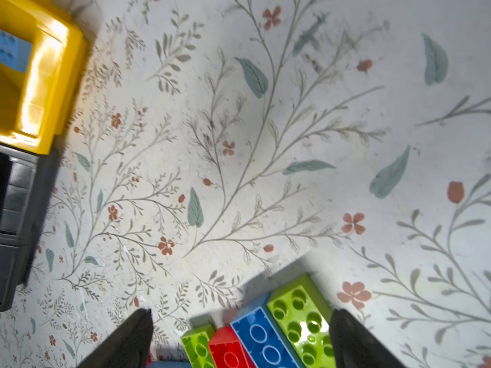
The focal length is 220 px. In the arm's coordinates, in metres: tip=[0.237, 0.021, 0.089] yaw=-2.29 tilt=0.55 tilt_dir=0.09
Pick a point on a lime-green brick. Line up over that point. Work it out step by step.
Lime-green brick: at (300, 310)
Spot straight below the gripper: (288, 257)
Error right in the picture ≈ 0.013 m
Error up in the picture ≈ -0.024 m
Picture right, in the arm's axes = (cos(yaw), sin(yaw)) = (cos(-2.29), sin(-2.29)) = (-0.659, -0.752)
Picture up, in the arm's axes = (-sin(yaw), cos(yaw)) = (0.752, -0.659)
Move = error right · picture right + error up · picture up = 0.013 · (-0.659, -0.752) + (-0.024) · (0.752, -0.659) = (-0.027, 0.006) m
Target = tip + move = (0.237, 0.021) + (-0.027, 0.006) = (0.210, 0.027) m
Length of the move = √((-0.027)² + 0.006²) = 0.028 m
Already lined up (within 0.02 m)? 0.028 ≥ 0.02, so no
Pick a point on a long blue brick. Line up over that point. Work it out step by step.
Long blue brick: at (263, 338)
Spot straight below the gripper: (288, 257)
Error right in the picture ≈ -0.013 m
Error up in the picture ≈ -0.052 m
Picture right, in the arm's axes = (cos(yaw), sin(yaw)) = (cos(-2.29), sin(-2.29)) = (-0.659, -0.752)
Picture up, in the arm's axes = (-sin(yaw), cos(yaw)) = (0.752, -0.659)
Move = error right · picture right + error up · picture up = -0.013 · (-0.659, -0.752) + (-0.052) · (0.752, -0.659) = (-0.031, 0.044) m
Target = tip + move = (0.237, 0.021) + (-0.031, 0.044) = (0.206, 0.065) m
Length of the move = √((-0.031)² + 0.044²) = 0.054 m
Already lined up (within 0.02 m)? 0.054 ≥ 0.02, so no
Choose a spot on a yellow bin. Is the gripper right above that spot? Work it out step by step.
Yellow bin: at (6, 105)
Spot straight below the gripper: (288, 257)
Error right in the picture ≈ -0.300 m
Error up in the picture ≈ 0.125 m
Picture right, in the arm's axes = (cos(yaw), sin(yaw)) = (cos(-2.29), sin(-2.29)) = (-0.659, -0.752)
Picture up, in the arm's axes = (-sin(yaw), cos(yaw)) = (0.752, -0.659)
Move = error right · picture right + error up · picture up = -0.300 · (-0.659, -0.752) + 0.125 · (0.752, -0.659) = (0.292, 0.143) m
Target = tip + move = (0.237, 0.021) + (0.292, 0.143) = (0.529, 0.164) m
Length of the move = √(0.292² + 0.143²) = 0.325 m
Lined up (within 0.02 m)? 0.325 ≥ 0.02, so no
